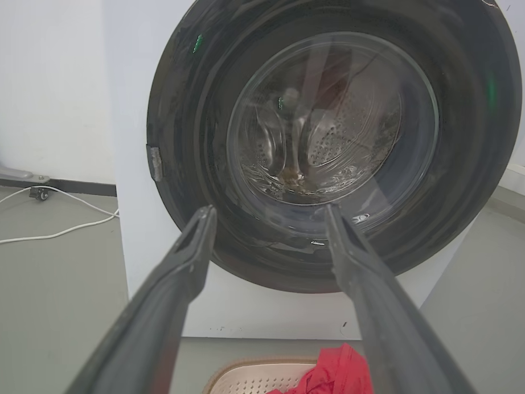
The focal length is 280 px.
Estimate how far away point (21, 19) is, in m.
0.785
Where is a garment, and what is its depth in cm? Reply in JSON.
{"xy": [335, 385], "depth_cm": 45.9}
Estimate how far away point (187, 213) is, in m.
0.406
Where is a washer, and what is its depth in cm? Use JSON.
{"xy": [315, 103], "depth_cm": 41.1}
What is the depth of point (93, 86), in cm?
91.4
